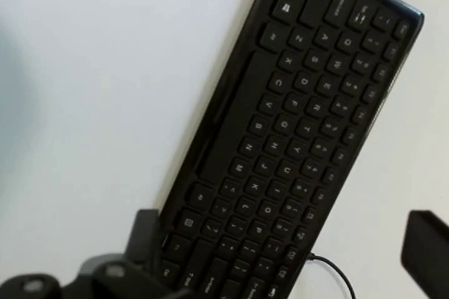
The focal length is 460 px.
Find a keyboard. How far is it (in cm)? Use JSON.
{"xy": [329, 31], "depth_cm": 36.6}
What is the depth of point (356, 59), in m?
0.374
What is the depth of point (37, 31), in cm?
34.1
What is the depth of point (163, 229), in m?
0.384
